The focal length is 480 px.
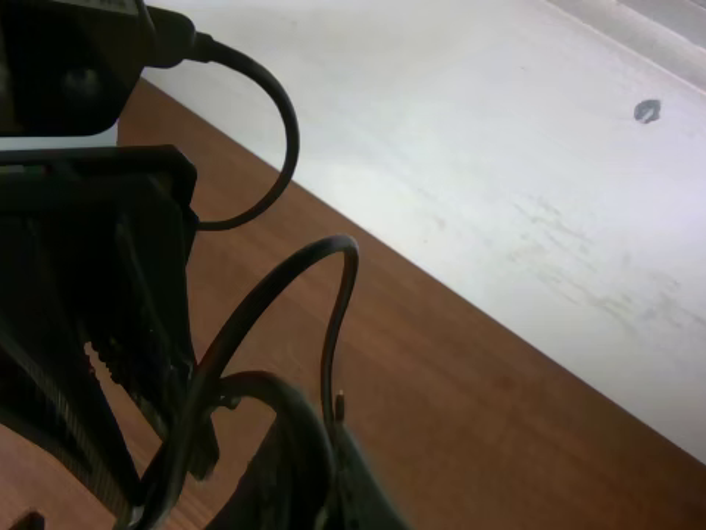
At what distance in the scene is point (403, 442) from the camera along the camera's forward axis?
21.40 inches

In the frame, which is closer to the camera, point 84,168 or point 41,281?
point 41,281

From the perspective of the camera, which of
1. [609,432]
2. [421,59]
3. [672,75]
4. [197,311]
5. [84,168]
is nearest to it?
[84,168]

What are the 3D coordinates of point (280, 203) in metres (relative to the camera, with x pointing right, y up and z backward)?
(-0.101, 0.084, -0.654)

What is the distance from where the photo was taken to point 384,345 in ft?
1.946

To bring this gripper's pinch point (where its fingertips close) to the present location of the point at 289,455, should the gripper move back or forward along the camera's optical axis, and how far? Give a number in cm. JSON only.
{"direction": "back", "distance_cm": 2.1}

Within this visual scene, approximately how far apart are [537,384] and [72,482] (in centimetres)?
53.8

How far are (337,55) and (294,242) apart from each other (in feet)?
0.797

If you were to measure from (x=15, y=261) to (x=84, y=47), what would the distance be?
54 mm

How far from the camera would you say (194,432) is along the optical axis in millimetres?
114

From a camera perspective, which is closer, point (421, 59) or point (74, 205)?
point (74, 205)

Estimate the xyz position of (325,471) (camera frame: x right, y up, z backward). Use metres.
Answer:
(-0.004, -0.031, -0.071)

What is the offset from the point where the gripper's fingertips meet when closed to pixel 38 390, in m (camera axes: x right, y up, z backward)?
(-0.070, 0.004, -0.017)

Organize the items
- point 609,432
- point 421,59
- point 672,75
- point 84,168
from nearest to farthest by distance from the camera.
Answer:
point 84,168 → point 672,75 → point 421,59 → point 609,432

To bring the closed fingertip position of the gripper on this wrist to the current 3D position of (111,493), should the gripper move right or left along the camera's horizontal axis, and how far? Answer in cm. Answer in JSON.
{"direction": "left", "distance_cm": 5.0}

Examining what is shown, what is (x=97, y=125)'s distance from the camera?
0.435 feet

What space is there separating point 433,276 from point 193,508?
39.8 centimetres

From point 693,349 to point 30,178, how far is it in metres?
0.587

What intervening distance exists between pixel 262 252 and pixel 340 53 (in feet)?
0.850

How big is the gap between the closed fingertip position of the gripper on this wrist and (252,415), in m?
0.452

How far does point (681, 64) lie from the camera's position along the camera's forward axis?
13.56 inches

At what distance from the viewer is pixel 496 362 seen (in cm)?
62.0

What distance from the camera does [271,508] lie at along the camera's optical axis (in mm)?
59

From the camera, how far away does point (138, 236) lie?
13.3cm

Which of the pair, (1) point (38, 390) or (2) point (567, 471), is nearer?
(1) point (38, 390)

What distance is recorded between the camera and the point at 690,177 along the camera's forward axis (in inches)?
15.25

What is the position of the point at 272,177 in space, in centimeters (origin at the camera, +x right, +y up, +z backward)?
(-11.4, 12.4, -67.0)
